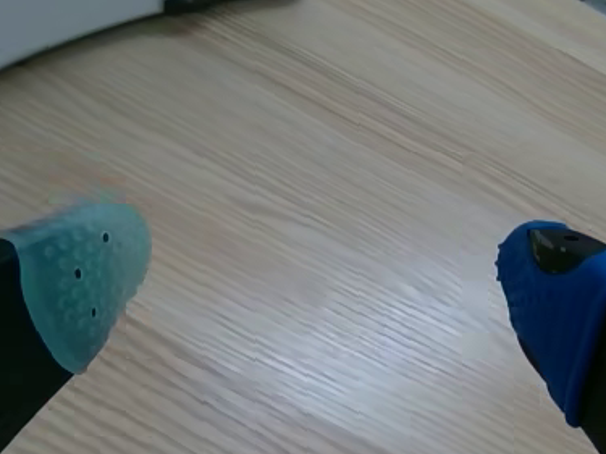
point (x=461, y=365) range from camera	30.8 centimeters.
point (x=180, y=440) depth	26.5 centimeters.
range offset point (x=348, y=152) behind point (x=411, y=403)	6.5 centimeters.
